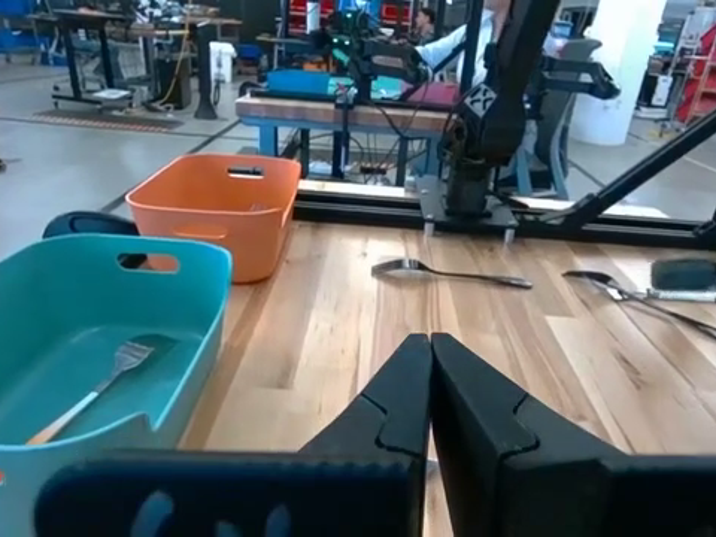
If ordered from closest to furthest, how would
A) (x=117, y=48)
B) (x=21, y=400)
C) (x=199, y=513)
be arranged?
(x=199, y=513), (x=21, y=400), (x=117, y=48)

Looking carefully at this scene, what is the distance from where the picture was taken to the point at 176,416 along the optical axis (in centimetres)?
27.7

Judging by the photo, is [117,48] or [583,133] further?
[117,48]

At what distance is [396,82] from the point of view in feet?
5.73

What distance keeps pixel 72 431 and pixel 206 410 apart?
77 millimetres

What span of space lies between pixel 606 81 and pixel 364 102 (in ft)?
2.59

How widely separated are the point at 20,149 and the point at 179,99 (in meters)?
1.83

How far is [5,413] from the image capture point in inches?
12.25

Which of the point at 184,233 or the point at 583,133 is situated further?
the point at 583,133

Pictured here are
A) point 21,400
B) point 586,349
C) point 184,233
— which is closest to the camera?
point 21,400

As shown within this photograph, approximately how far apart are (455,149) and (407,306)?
0.25 metres

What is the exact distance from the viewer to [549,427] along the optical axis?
63 millimetres

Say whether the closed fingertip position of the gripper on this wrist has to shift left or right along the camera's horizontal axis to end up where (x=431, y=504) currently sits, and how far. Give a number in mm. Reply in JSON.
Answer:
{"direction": "right", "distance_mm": 24}

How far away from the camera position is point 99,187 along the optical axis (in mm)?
3258

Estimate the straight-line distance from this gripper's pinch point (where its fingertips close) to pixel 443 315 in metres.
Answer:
0.35

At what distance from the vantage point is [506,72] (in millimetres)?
532

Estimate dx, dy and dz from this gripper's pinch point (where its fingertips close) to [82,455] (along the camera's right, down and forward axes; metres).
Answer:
(-0.134, 0.060, 0.103)

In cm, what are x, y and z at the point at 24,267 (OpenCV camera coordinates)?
(-23.0, 0.0, 34.7)

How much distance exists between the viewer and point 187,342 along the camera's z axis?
38.6cm

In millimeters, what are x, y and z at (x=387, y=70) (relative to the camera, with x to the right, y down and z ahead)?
(103, -682, 1668)

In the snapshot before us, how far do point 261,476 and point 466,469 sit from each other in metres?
0.05

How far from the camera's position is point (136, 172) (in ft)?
11.77

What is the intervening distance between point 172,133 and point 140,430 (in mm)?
4868

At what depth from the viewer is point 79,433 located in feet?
0.98

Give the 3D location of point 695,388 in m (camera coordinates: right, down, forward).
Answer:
(0.273, 0.097, 0.369)

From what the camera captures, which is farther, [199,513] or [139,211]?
[139,211]

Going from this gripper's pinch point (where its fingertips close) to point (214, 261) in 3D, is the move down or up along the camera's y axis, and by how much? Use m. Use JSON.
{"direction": "up", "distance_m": 0.025}
